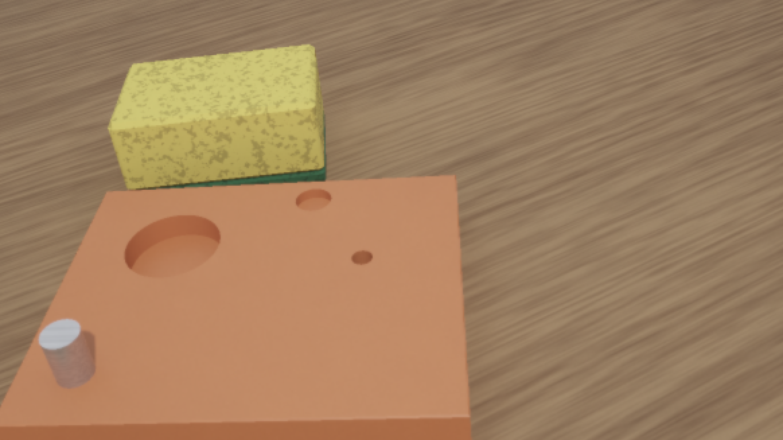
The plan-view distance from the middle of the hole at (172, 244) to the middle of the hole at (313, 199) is 0.054 m.
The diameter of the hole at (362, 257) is 0.007 m.
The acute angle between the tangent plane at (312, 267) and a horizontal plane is 0 degrees.
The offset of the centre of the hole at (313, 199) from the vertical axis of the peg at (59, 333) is 0.104 m.
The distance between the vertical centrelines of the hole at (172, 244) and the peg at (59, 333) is 0.061 m.
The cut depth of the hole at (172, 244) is 0.010 m.
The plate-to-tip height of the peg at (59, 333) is 0.017 m.
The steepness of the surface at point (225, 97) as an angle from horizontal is 0 degrees.
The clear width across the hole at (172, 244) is 0.034 m.
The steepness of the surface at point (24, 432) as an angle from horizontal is 89 degrees.
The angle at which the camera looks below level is 38 degrees.
